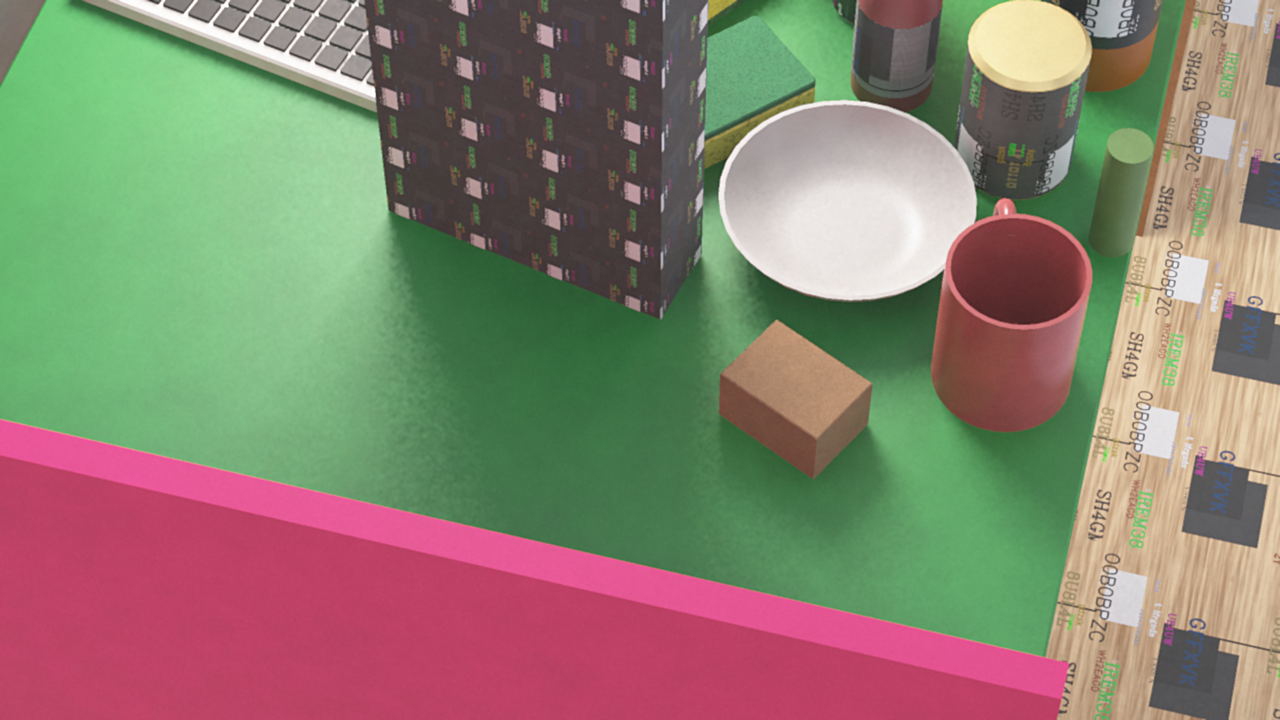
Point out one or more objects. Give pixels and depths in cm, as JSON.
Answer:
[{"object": "bowl", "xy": [846, 200], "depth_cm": 178.4}, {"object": "box", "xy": [794, 398], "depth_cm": 164.8}]

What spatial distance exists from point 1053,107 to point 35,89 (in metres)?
0.651

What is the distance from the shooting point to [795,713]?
4.598 ft

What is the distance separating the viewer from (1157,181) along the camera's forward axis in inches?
106.11

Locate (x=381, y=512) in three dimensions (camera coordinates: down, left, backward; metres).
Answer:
(0.074, 0.125, -1.387)

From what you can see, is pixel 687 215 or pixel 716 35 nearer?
pixel 687 215

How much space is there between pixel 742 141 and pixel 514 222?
155 mm

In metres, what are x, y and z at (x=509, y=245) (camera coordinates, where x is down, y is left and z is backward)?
(-0.070, 0.080, -1.749)

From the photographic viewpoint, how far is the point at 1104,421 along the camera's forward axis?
2.532 metres

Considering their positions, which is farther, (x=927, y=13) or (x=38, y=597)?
(x=927, y=13)

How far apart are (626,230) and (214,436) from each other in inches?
10.67

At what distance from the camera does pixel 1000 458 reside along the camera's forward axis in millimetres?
1674

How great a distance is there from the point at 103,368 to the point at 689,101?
39.2 centimetres

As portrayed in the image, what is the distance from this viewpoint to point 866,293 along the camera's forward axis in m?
1.728

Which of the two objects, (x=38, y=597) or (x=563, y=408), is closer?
(x=38, y=597)

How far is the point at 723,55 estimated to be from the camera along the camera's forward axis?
71.48 inches

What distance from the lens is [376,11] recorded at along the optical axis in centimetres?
163.3

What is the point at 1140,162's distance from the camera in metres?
1.690
